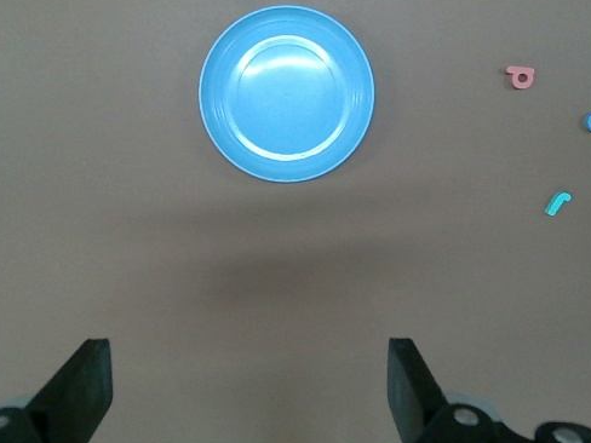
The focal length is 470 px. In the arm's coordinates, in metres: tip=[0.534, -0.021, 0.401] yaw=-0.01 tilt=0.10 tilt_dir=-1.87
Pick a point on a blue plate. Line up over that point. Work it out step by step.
Blue plate: at (286, 84)
Where the gripper would land: (281, 162)
Error right in the picture ≈ 0.008 m
Error up in the picture ≈ 0.090 m
Picture right, in the arm's axes = (cos(yaw), sin(yaw)) = (cos(-0.01), sin(-0.01)) = (1.000, -0.010)
Picture up, in the arm's axes = (-sin(yaw), cos(yaw)) = (0.010, 1.000)
Move = error right * picture right + error up * picture up = 0.008 * (1.000, -0.010) + 0.090 * (0.010, 1.000) = (0.009, 0.090) m
Target = tip + move = (0.534, -0.021) + (0.009, 0.090) = (0.543, 0.069) m
Length of the move = sqrt(0.009^2 + 0.090^2) = 0.090 m
Lined up before the move (within 0.02 m)? 0.090 >= 0.02, so no
